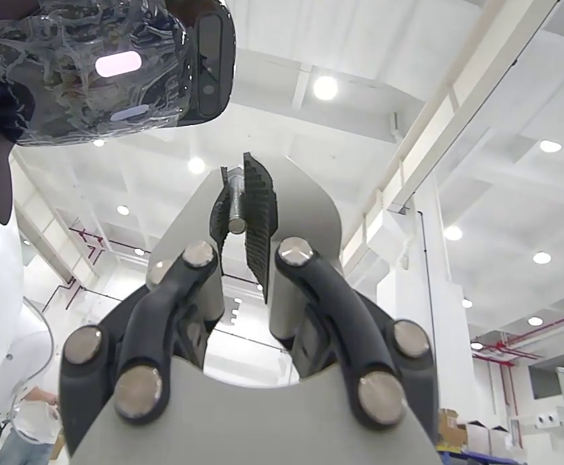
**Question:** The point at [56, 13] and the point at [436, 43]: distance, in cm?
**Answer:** ~406.1 centimeters

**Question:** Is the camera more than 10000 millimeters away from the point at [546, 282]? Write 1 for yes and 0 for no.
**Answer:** 0

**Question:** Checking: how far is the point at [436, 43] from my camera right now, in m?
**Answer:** Around 3.273 meters.

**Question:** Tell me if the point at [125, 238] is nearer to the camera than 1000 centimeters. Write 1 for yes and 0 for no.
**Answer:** 1

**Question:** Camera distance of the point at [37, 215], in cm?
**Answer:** I'd estimate 568.0 centimeters.

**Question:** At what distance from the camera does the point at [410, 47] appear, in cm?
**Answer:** It's about 335.5 centimeters away.

